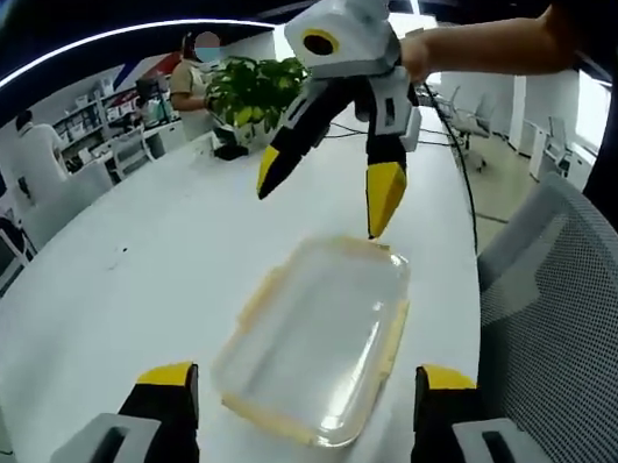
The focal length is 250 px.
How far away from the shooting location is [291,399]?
0.178 metres

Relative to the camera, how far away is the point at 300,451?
0.451 ft

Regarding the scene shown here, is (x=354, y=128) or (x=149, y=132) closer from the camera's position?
(x=354, y=128)

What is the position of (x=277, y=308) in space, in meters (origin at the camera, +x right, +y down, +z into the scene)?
(-0.035, 0.086, 0.263)

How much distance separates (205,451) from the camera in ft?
0.436

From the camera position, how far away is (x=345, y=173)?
53.7 centimetres

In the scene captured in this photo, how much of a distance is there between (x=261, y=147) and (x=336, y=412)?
77.5 centimetres

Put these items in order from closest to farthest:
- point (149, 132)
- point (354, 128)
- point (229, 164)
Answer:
point (229, 164) < point (354, 128) < point (149, 132)

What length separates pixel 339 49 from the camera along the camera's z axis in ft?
0.456

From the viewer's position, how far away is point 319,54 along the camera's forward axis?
0.151m

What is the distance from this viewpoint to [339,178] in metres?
0.519

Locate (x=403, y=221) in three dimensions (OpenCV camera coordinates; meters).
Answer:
(0.151, -0.018, 0.376)

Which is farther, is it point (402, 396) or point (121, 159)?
point (121, 159)

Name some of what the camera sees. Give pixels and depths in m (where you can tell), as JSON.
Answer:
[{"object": "potted plant", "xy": [244, 90], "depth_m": 0.640}, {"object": "clear plastic food container", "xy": [317, 336]}, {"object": "grey mesh chair", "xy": [568, 315]}, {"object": "white table", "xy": [137, 269], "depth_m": 0.341}]

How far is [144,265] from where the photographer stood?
1.136ft

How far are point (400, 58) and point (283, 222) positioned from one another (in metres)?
0.301

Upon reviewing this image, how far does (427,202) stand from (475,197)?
2.279 meters

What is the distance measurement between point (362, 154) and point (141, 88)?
179.25 inches
